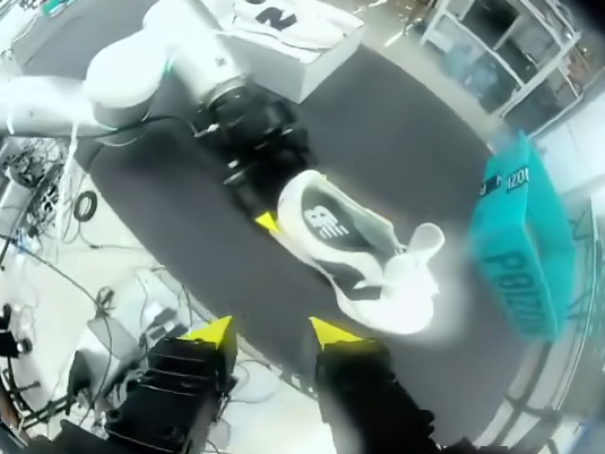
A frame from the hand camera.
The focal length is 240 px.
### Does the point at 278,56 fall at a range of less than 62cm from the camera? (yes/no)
Yes

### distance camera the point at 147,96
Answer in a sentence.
The point at 147,96 has a depth from the camera of 21.0cm.

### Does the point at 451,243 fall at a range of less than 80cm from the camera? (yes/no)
Yes

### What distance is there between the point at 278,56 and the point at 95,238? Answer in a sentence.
The vector from the point at 278,56 to the point at 95,238 has a length of 131.0cm.

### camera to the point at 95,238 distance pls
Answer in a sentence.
In camera coordinates, the point at 95,238 has a depth of 94.9cm.

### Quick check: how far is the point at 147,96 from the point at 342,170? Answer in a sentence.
The actual distance between the point at 147,96 and the point at 342,170 is close to 31.1cm.

